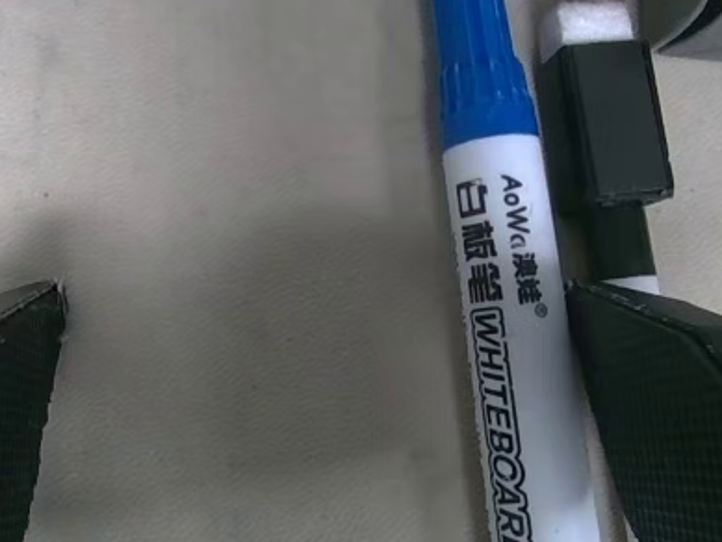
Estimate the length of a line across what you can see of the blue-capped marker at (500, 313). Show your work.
Actual span ≈ 1.3 cm
Edges: (464, 318), (564, 305)
Span in pixels = √((564 - 464)² + (318 - 305)²) = 101 px
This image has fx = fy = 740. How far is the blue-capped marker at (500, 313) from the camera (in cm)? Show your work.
Depth = focal length · actual span / span in pixels = 740 · 1.3 / 101 = 9.5 cm
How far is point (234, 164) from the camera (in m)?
0.109
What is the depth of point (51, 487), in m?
0.101
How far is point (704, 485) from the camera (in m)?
0.069
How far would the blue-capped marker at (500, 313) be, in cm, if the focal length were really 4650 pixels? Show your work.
Depth = focal length · actual span / span in pixels = 4650 · 1.3 / 101 = 59.9 cm
